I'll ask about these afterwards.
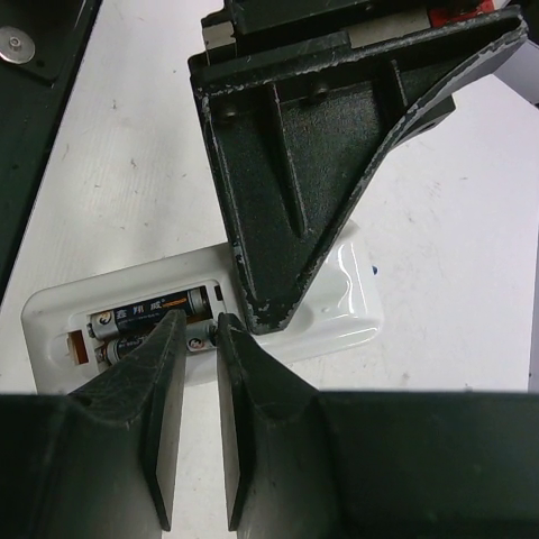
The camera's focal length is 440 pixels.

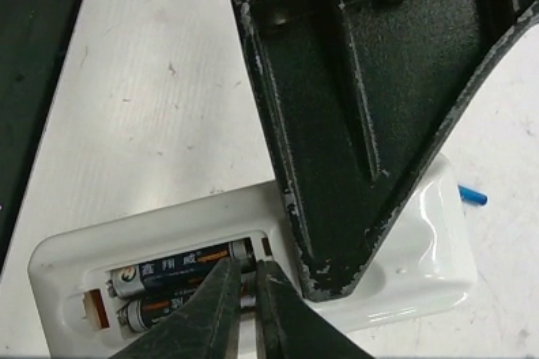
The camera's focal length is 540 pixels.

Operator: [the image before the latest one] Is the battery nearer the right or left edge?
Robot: left
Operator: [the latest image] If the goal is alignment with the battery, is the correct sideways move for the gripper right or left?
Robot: left
